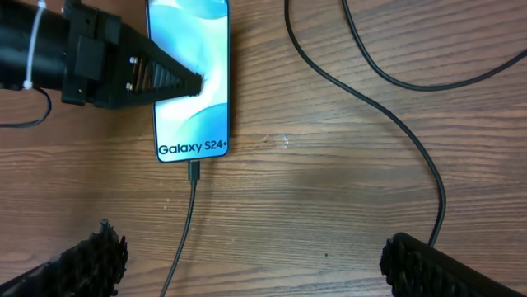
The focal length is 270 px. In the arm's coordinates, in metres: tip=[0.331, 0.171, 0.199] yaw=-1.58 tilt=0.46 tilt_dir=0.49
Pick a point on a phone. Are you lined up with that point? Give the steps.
Phone: at (189, 21)
Spot straight below the gripper: (305, 175)
Error right in the picture ≈ -0.104 m
Error up in the picture ≈ 0.150 m
Picture right, in the arm's axes = (cos(yaw), sin(yaw)) = (cos(-1.58), sin(-1.58)) = (-0.009, -1.000)
Picture up, in the arm's axes = (-sin(yaw), cos(yaw)) = (1.000, -0.009)
Move = error right × picture right + error up × picture up = -0.104 × (-0.009, -1.000) + 0.150 × (1.000, -0.009) = (0.151, 0.103) m
Goal = tip + move = (0.331, 0.171) + (0.151, 0.103) = (0.482, 0.274) m
Length of the move = √(0.151² + 0.103²) = 0.183 m
Lined up (within 0.02 m)? 0.183 ≥ 0.02, so no
